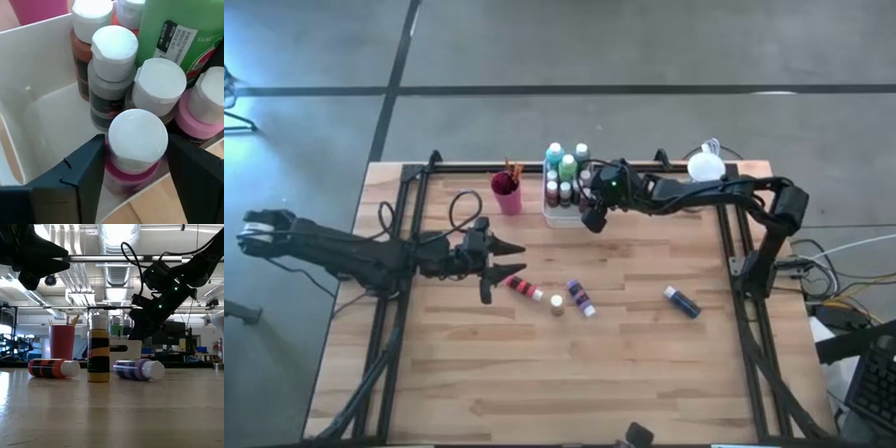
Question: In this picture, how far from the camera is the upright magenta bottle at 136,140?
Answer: 0.090 m

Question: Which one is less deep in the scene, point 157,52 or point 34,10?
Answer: point 157,52

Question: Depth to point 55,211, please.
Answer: 0.045 m

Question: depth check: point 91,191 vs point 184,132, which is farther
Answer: point 184,132

